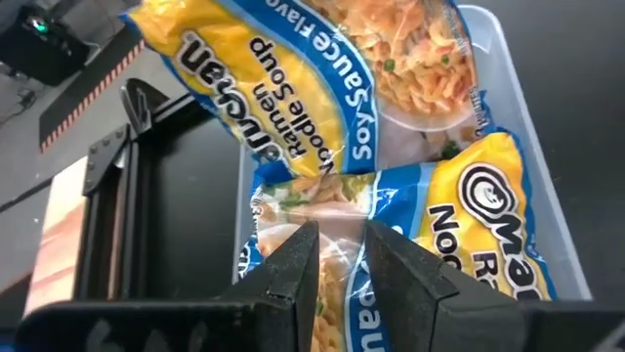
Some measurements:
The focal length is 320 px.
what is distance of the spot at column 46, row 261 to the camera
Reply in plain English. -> The depth of the spot at column 46, row 261 is 32.3 cm.
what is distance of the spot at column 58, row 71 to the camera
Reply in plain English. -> The depth of the spot at column 58, row 71 is 258.0 cm.
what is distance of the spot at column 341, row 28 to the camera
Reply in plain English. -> The depth of the spot at column 341, row 28 is 11.6 cm.
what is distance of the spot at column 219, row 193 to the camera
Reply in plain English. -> The depth of the spot at column 219, row 193 is 25.4 cm.
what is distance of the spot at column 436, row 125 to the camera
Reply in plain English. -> The depth of the spot at column 436, row 125 is 11.9 cm.
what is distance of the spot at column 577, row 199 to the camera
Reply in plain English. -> The depth of the spot at column 577, row 199 is 14.8 cm.
